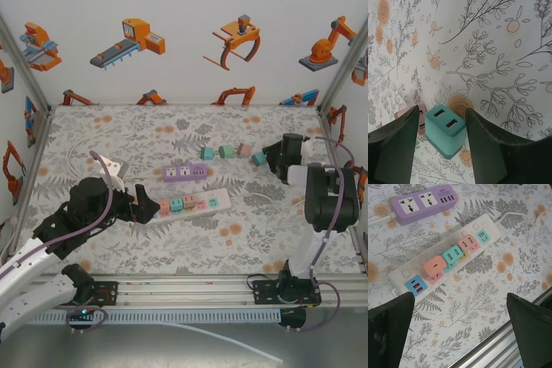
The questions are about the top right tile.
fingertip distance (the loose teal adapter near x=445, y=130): 0.8 inches
